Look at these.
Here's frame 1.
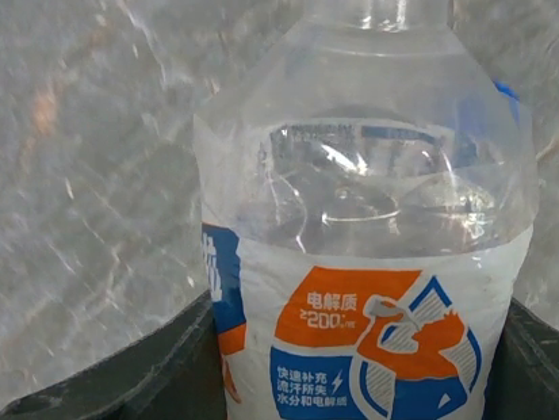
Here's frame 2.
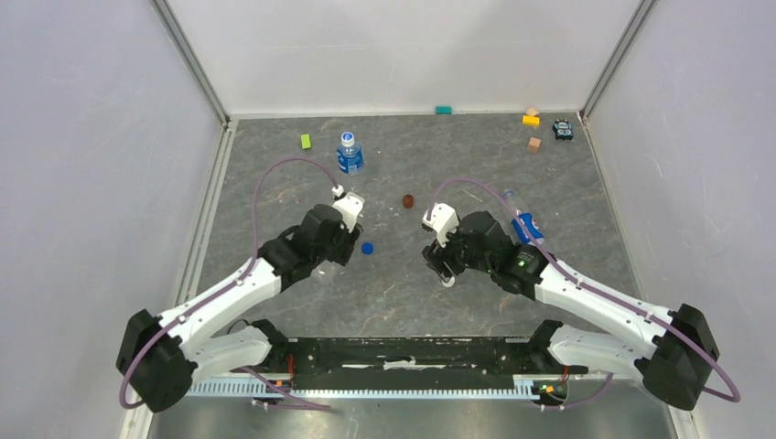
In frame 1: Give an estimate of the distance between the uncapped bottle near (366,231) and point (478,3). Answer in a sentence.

The straight-line distance between the uncapped bottle near (366,231) and point (478,3) is 17.5 centimetres.

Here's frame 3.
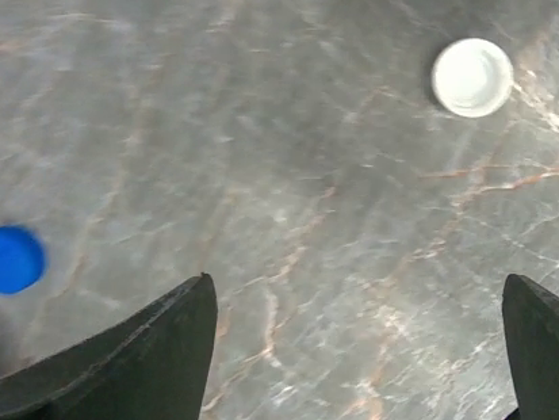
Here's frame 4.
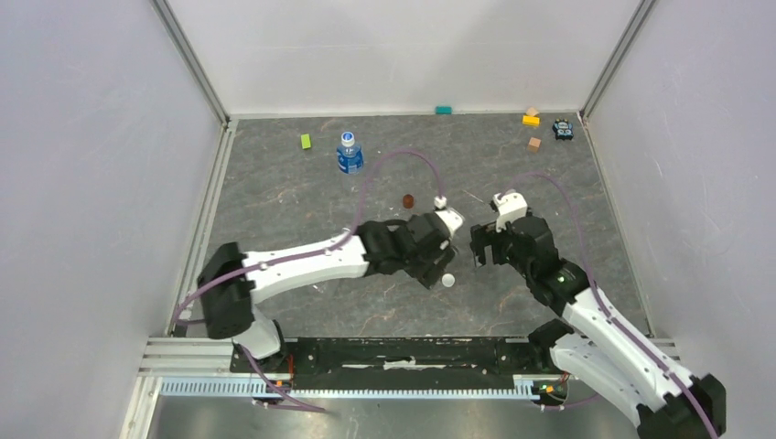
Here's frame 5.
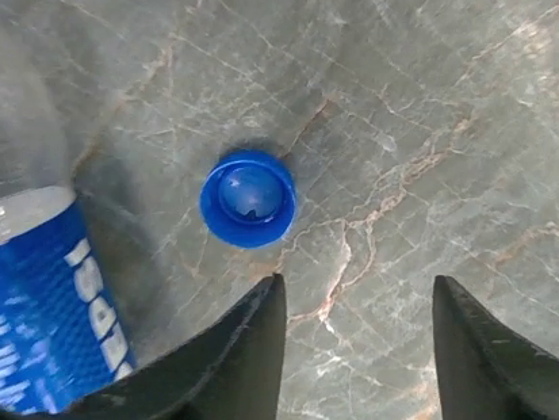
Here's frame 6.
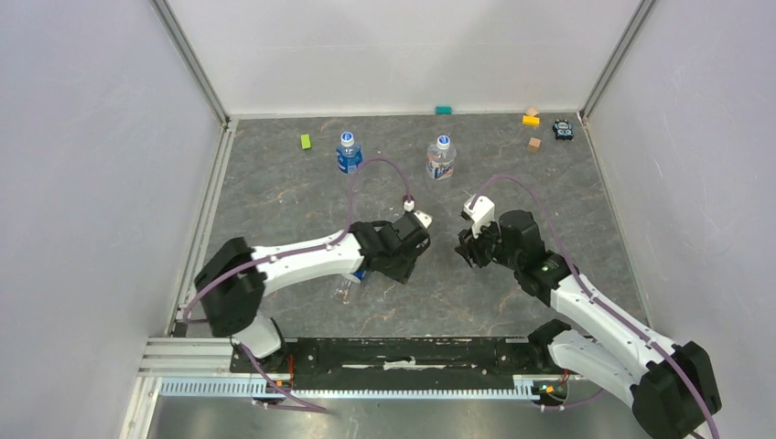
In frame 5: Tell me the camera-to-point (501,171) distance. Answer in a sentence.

The estimated depth of point (501,171) from the camera is 18.8 centimetres.

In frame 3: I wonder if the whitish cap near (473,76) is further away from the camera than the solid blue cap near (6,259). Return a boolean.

false

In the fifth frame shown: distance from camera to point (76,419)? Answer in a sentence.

The z-distance from the camera to point (76,419) is 6.9 centimetres.

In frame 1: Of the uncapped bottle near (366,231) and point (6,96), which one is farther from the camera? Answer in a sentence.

Between point (6,96) and the uncapped bottle near (366,231), the one lying at greater depth is point (6,96).

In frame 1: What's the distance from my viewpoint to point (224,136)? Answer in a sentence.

Seen from the camera, point (224,136) lies at a depth of 10.0 centimetres.

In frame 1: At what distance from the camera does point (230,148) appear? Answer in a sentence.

Point (230,148) lies at roughly 9.8 centimetres from the camera.

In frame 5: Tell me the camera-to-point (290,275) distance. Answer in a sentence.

Point (290,275) sits 21.2 centimetres from the camera.

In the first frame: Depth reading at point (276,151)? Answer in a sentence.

The distance between the lens and point (276,151) is 9.5 centimetres.

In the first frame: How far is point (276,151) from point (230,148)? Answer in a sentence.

A straight line from point (276,151) to point (230,148) would be 0.8 centimetres long.

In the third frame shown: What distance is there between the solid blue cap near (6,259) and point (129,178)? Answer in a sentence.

The distance from the solid blue cap near (6,259) to point (129,178) is 6.5 centimetres.

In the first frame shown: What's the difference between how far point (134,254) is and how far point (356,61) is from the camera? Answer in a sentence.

With point (356,61) set to zero depth, point (134,254) sits at 18.5 centimetres.

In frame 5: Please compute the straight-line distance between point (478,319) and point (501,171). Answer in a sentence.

The distance from point (478,319) to point (501,171) is 9.3 centimetres.

